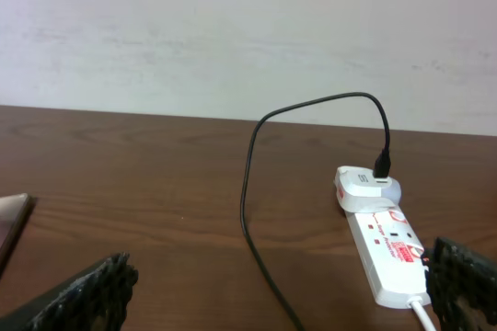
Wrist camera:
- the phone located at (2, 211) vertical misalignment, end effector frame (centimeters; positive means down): 11.4
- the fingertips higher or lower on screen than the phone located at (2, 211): lower
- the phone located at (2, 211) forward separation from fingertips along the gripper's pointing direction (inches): 8.0
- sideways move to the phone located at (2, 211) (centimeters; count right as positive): -29.8
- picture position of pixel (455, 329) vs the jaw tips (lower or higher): lower
